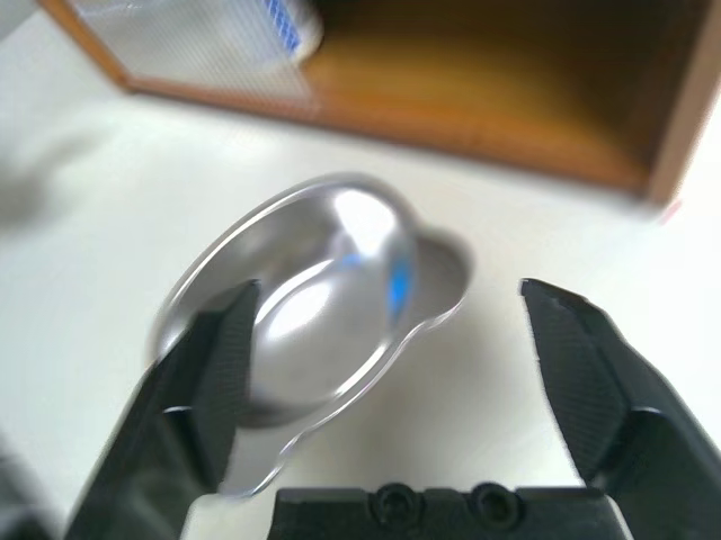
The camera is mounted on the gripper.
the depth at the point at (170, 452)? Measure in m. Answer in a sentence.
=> The point at (170, 452) sits 0.068 m from the camera.
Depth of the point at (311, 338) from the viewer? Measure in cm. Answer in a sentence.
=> The camera sees the point at (311, 338) at a depth of 22.2 cm.
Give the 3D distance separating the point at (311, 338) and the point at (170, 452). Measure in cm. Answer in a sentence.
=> The segment joining the point at (311, 338) and the point at (170, 452) has a length of 15.4 cm.
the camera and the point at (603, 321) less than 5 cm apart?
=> No.
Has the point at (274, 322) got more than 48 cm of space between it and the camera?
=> No.
